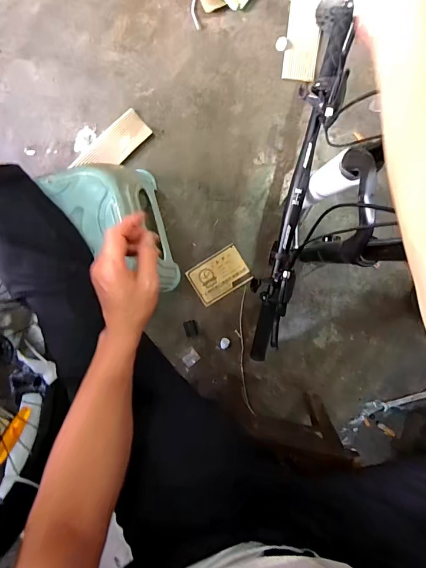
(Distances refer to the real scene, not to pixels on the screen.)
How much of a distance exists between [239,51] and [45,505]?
0.878 metres

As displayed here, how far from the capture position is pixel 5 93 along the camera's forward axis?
0.791 metres

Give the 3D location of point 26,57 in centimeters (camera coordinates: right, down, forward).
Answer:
(-42.1, -51.0, 78.5)

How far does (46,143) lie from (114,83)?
0.205m

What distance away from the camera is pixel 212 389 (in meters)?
0.821

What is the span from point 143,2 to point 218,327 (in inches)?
29.44

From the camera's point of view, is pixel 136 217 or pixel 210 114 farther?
pixel 210 114

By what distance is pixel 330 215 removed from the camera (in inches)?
31.21

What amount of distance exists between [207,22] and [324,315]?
0.702 meters

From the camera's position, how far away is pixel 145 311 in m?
0.425

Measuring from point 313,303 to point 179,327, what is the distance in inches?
12.53

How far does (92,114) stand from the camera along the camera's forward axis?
790 mm

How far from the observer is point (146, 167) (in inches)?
30.99

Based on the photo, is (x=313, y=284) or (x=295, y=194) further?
(x=313, y=284)

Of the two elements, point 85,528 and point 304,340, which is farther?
point 304,340

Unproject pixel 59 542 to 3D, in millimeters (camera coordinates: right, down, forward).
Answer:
(-154, 260, 349)

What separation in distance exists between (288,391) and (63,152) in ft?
2.510

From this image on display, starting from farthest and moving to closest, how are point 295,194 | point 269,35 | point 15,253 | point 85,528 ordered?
1. point 269,35
2. point 295,194
3. point 15,253
4. point 85,528

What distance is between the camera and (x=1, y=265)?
1.681ft

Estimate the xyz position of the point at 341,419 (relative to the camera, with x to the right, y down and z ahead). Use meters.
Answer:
(0.315, 0.331, 0.852)

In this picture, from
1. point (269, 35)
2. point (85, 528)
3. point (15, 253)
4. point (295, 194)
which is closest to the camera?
point (85, 528)

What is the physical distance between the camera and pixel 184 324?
814mm

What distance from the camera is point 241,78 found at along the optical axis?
2.529 ft
